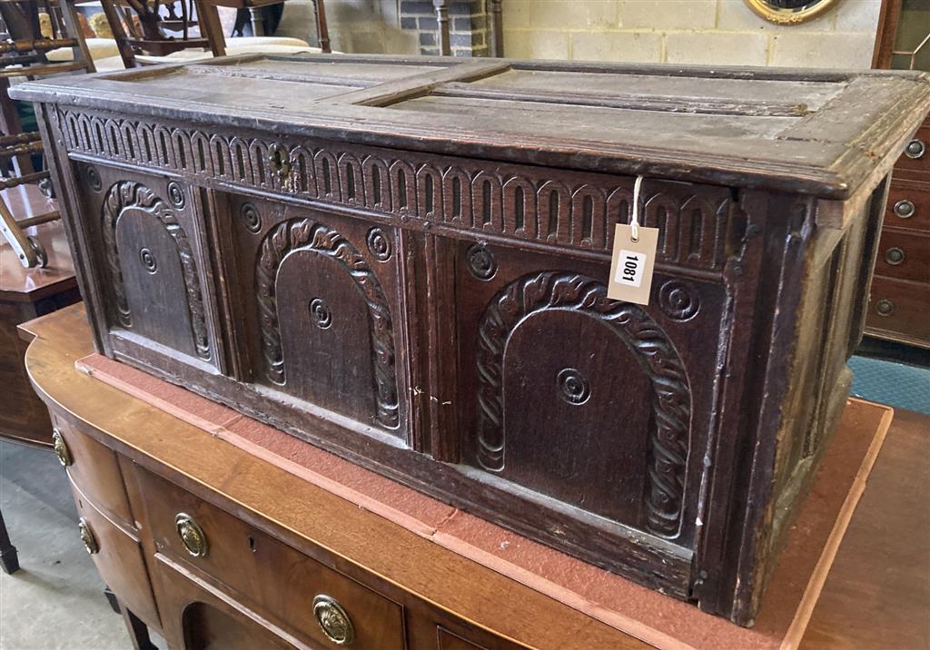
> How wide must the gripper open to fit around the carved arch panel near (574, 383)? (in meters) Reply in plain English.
The real-world width of the carved arch panel near (574, 383) is close to 0.282 m.
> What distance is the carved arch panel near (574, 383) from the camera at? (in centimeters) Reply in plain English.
The depth of the carved arch panel near (574, 383) is 133.4 cm.
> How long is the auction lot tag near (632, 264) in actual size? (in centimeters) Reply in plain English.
End to end, the auction lot tag near (632, 264) spans about 7.8 cm.
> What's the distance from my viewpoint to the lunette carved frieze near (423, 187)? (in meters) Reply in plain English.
The camera is separated from the lunette carved frieze near (423, 187) by 1.339 m.
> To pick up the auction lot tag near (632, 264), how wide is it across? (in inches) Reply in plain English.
A gripper closing on the auction lot tag near (632, 264) needs an opening of about 1.8 in.
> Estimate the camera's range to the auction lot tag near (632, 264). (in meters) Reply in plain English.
The range from the camera to the auction lot tag near (632, 264) is 1.216 m.
